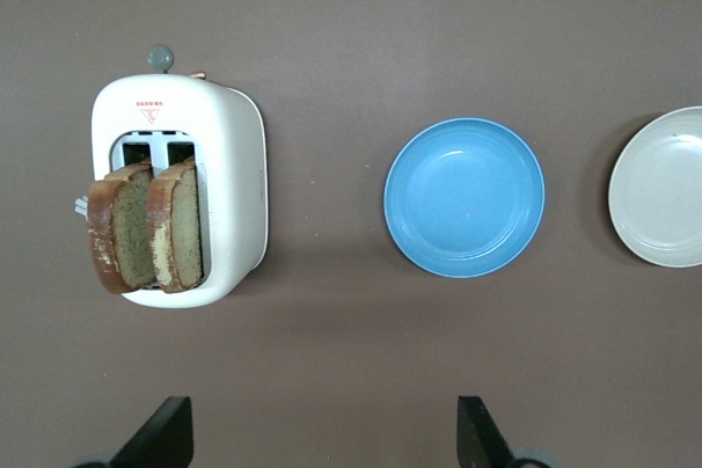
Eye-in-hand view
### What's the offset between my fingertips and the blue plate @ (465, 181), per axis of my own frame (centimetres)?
14.8 to the right; 9.5 up; 40.8 forward

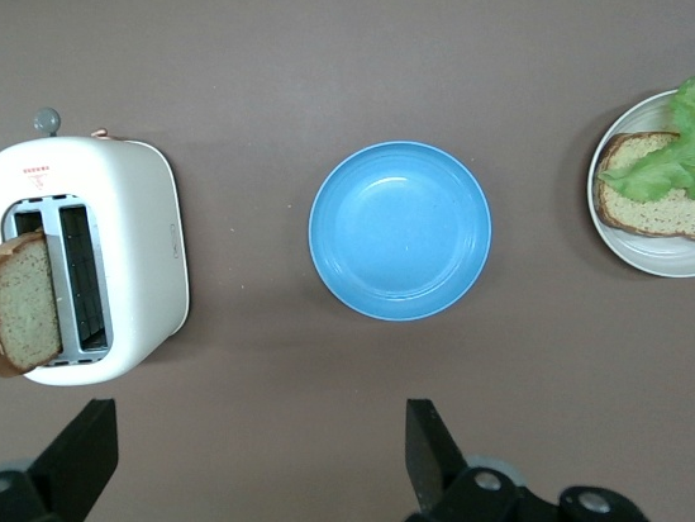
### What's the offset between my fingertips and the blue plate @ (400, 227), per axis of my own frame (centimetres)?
12.9 to the right; 2.3 up; 39.0 forward

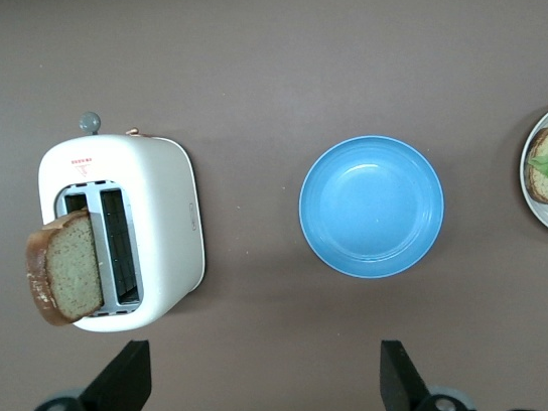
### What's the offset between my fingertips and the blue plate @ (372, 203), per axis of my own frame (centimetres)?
12.4 to the right; 2.3 up; 39.1 forward

